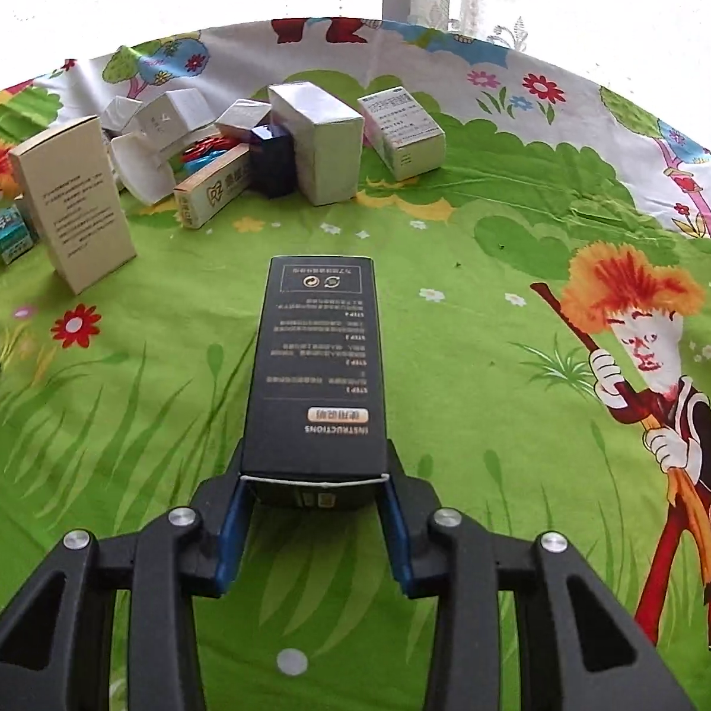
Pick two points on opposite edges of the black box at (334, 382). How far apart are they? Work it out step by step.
True span ~ 3.7 cm
Edge pixels: (251, 382), (382, 382)
Span in pixels = 382 - 251 = 131 px
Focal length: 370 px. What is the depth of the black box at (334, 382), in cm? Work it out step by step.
Distance from the camera = focal length * true span / span in pixels = 370 * 3.7 / 131 = 10.5 cm
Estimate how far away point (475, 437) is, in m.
0.132
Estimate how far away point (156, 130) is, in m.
0.231
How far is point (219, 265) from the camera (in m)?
0.198
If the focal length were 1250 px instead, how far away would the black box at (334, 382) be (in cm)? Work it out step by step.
Distance from the camera = focal length * true span / span in pixels = 1250 * 3.7 / 131 = 35.3 cm
